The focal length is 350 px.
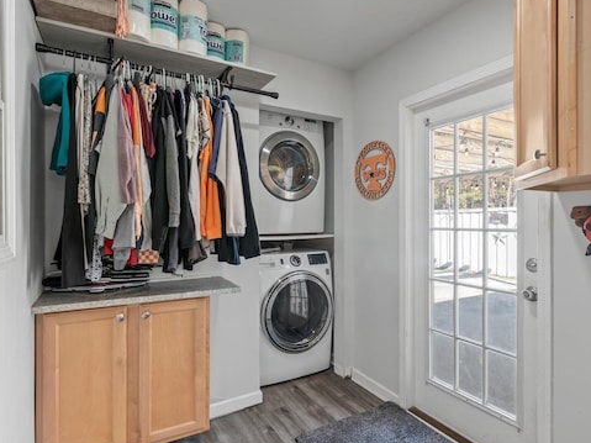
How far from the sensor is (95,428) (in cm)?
161

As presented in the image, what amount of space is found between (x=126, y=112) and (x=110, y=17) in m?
0.46

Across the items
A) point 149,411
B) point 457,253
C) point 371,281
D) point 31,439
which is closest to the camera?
point 31,439

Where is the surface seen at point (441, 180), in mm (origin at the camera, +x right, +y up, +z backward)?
(914, 255, -2186)

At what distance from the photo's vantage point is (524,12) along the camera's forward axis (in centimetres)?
125

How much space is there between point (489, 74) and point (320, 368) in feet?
7.80

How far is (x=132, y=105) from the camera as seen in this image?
1626 millimetres

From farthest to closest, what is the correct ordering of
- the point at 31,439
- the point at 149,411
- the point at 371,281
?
the point at 371,281
the point at 149,411
the point at 31,439

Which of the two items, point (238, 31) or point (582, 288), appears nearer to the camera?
point (582, 288)

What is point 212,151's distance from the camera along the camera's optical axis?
5.98ft

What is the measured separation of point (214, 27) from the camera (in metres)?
2.07

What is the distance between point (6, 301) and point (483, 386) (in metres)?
2.21

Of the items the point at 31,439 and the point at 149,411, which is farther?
the point at 149,411

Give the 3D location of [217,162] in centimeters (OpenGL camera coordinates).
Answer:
(-41, 31, -183)

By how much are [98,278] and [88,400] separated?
0.55 metres

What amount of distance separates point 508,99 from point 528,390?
1.47m

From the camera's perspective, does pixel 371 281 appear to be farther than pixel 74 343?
Yes

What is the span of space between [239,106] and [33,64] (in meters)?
1.10

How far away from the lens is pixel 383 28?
2.22 metres

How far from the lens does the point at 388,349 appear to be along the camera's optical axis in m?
2.46

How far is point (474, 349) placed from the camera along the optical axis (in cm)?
199

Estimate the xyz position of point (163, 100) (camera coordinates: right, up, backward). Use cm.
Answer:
(-65, 60, -173)

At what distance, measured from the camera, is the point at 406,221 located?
2.30 m
